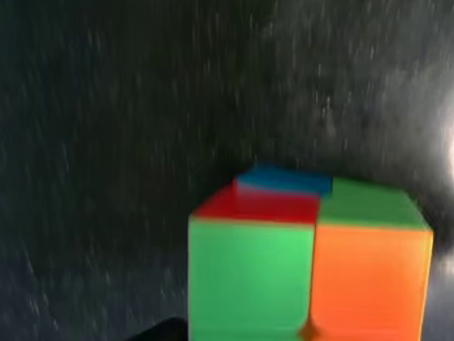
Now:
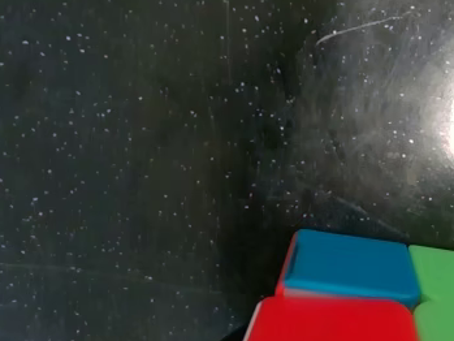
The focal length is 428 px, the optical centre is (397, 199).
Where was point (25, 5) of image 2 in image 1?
[63, 16]
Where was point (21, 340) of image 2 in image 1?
[52, 256]
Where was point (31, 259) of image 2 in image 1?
[61, 194]
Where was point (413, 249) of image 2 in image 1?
[335, 178]
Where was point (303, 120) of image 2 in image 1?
[252, 90]
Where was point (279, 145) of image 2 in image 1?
[236, 108]
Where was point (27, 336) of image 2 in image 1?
[57, 253]
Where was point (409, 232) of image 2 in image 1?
[332, 169]
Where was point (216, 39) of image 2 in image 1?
[191, 36]
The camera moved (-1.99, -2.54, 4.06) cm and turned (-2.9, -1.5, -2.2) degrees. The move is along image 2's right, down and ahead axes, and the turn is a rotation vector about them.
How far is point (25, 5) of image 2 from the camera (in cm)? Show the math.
In image 1: (63, 16)
Lens distortion: small
Without the rotation = (63, 16) rotated by (2.9, 1.5, 2.2) degrees = (81, -19)
Parallax in x = 81 - 25 = 56 px
Pixels from centre = 81 - 397 = -316 px
Depth = (focal length × move right - pixels from centre × move ahead) / parallax = (428 × (-1.99) - (-316) × 4.06) / 56 = (-851.72 - (-1282.96)) / 56 = 431.24 / 56 = 7.7 cm
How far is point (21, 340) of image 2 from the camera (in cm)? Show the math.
In image 1: (52, 256)
Lens distortion: small
Without the rotation = (52, 256) rotated by (2.9, 1.5, 2.2) degrees = (70, 220)
Parallax in y = 220 - 340 = -120 px
Pixels from centre = 220 - 199 = 21 px
Depth = (focal length × move down - pixels from centre × move ahead) / parallax = (428 × (-2.54) - 21 × 4.06) / (-120) = (-1087.12 - 85.26) / (-120) = -1172.38 / (-120) = 9.8 cm
